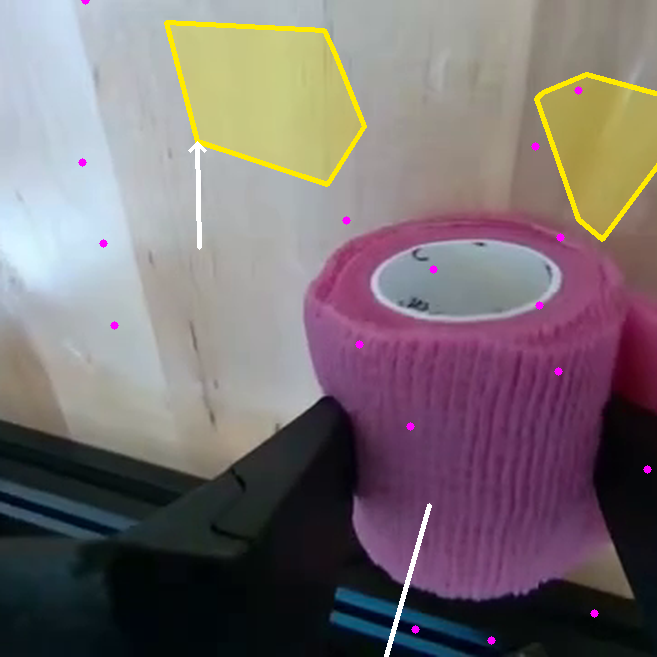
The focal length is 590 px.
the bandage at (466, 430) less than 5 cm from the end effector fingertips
Yes
